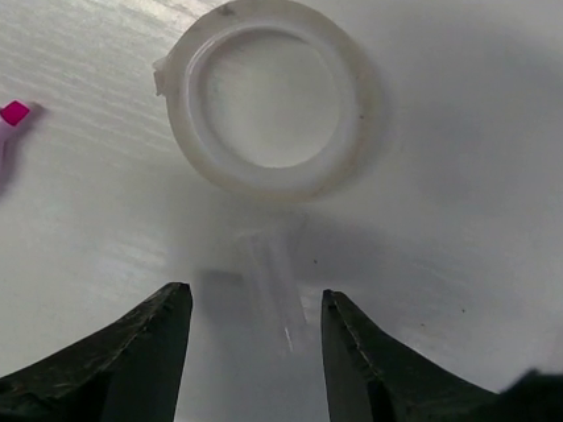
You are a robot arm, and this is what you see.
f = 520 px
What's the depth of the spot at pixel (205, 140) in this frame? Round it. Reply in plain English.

The distance between the camera and the spot at pixel (205, 140) comes out to 14 centimeters.

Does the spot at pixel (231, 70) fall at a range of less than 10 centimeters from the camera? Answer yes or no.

no

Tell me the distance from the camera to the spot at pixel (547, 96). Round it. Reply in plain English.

The spot at pixel (547, 96) has a depth from the camera of 15 centimeters.

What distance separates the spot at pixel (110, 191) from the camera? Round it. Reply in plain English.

Along the camera's viewing axis, the spot at pixel (110, 191) is 15 centimeters out.

